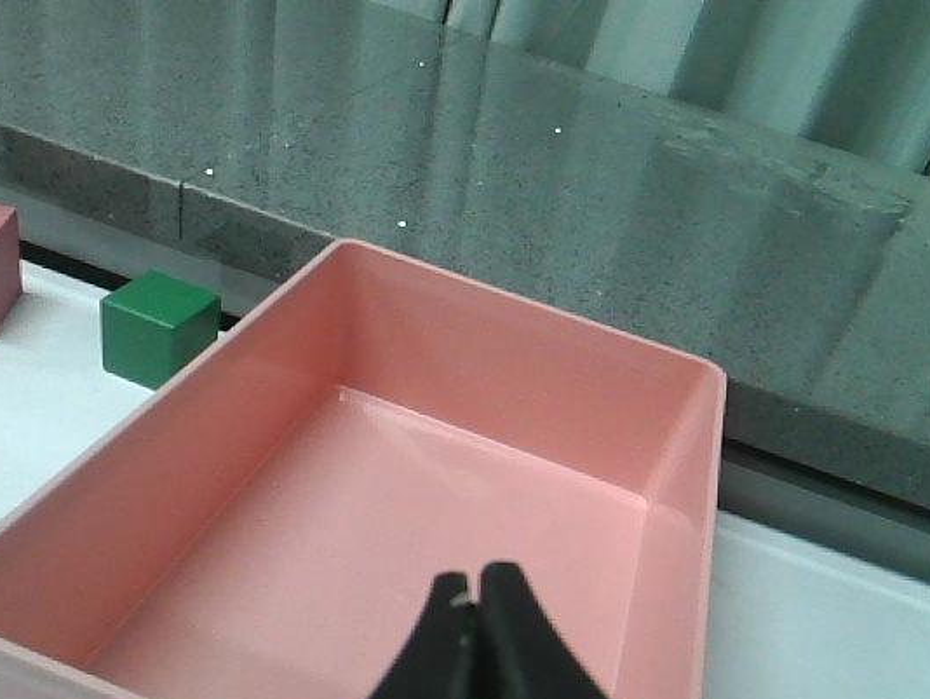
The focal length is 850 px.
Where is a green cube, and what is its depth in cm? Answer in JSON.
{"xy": [157, 318], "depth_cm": 48.3}
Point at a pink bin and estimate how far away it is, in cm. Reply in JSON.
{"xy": [169, 628], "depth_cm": 37.2}
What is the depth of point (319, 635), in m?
0.39
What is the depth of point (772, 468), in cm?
51.8
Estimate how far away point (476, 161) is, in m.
0.69
